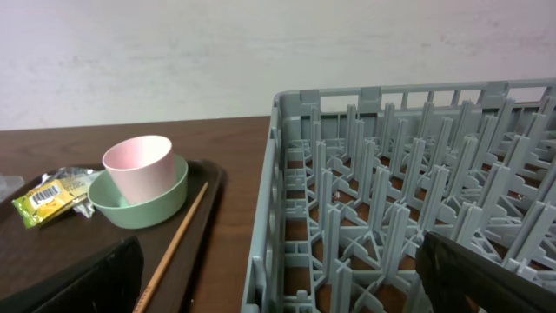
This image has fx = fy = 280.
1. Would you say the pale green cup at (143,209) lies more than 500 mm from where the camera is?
no
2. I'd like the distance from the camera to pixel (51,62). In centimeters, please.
approximately 57.7 cm
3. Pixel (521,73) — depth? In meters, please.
approximately 0.557 m
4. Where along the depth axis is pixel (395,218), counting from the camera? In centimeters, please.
approximately 22.5 cm
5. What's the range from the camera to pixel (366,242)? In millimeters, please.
approximately 290 mm
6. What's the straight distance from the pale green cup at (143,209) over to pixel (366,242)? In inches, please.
approximately 9.6 in
